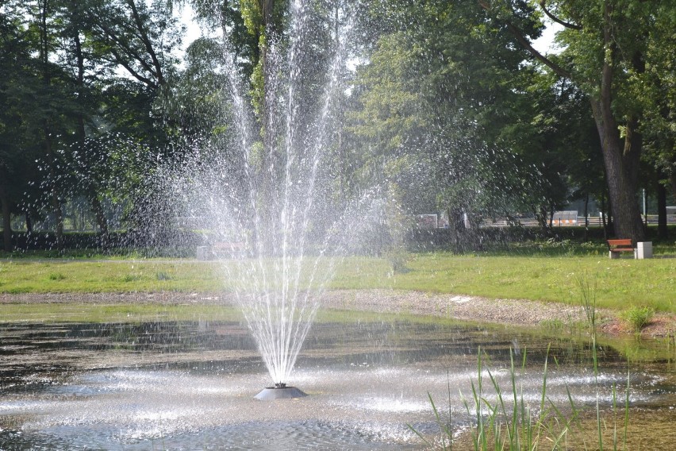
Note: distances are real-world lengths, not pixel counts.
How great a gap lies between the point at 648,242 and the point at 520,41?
12808 mm

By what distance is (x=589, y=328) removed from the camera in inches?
604

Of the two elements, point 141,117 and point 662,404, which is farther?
point 141,117

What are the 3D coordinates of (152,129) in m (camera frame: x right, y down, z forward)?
(-11.12, -5.74, 47.31)

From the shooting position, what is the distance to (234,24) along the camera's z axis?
147ft

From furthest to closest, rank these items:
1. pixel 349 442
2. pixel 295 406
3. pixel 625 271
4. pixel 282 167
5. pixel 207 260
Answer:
pixel 282 167
pixel 207 260
pixel 625 271
pixel 295 406
pixel 349 442

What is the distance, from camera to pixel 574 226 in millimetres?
62062

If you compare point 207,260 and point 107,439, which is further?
point 207,260

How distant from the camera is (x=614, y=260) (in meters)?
25.7

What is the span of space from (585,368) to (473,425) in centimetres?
405

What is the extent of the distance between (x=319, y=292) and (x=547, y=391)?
14455 mm

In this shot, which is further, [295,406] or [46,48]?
[46,48]

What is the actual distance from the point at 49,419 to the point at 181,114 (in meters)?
38.1

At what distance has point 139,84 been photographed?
166 feet

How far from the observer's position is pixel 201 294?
2541 centimetres

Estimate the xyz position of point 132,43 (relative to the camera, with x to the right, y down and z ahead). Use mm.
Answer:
(-13158, -11682, 50562)

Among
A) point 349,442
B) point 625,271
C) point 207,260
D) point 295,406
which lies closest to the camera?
point 349,442

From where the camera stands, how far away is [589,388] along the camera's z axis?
1071 centimetres

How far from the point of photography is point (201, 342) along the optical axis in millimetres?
16094

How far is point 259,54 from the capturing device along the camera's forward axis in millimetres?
43875

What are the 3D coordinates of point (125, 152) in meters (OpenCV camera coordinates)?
(-12.85, -4.44, 47.72)

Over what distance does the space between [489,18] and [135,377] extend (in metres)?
29.5

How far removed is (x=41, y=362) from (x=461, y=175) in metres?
25.0
